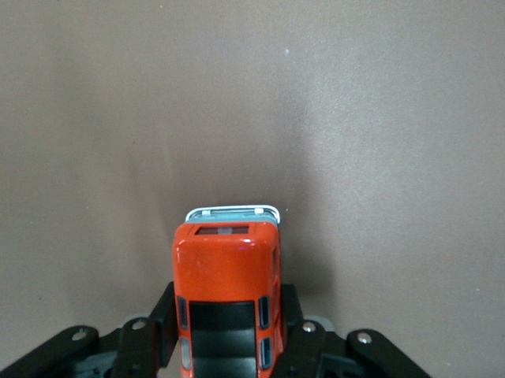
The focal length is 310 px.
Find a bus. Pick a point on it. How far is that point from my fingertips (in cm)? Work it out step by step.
Where the fingertips would meet: pixel (234, 301), depth: about 16.4 cm
Bus: pixel (225, 251), depth: about 12.4 cm
Forward = object depth - fingertip depth = 12.4 - 16.4 = -4.0 cm
Right of the fingertips: about -0.1 cm
Down from the fingertips: about -3.5 cm
Distance = sqrt(forward^2 + right^2 + down^2) = sqrt((-4.0)^2 + (-0.1)^2 + (-3.5)^2) = 5.3 cm
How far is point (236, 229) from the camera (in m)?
0.13
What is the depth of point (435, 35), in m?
0.16
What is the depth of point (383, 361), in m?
0.10
